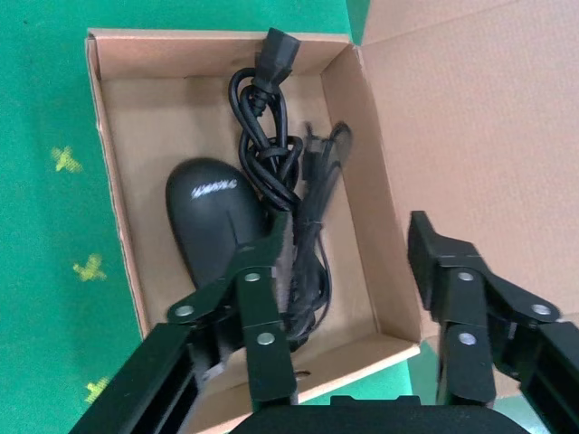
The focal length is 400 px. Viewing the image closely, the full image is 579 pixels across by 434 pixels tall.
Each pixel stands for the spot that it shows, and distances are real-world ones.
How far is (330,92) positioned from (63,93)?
0.666ft

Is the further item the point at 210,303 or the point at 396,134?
the point at 396,134

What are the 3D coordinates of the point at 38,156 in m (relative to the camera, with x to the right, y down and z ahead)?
(-0.160, -0.039, 0.270)

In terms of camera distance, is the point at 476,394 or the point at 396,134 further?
the point at 396,134

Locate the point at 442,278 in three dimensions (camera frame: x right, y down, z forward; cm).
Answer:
(4.7, 1.9, 11.7)

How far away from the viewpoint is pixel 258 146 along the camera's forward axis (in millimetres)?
288

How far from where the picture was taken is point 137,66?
0.909ft

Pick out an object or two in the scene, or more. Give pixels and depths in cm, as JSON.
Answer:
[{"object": "box wall", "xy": [368, 208], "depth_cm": 33.3}, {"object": "mouse", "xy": [210, 213], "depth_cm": 27.1}]

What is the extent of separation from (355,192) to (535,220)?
0.143 meters

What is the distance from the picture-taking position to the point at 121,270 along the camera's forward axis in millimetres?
279

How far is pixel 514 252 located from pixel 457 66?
0.473 ft

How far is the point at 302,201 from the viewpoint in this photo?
0.952 feet

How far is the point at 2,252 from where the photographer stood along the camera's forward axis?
10.00 inches

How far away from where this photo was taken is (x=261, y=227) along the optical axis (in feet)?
0.945

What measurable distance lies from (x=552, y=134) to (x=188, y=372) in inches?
11.09

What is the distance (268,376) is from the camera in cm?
8.3

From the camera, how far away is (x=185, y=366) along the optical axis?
9.7cm

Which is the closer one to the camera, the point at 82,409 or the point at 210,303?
the point at 210,303
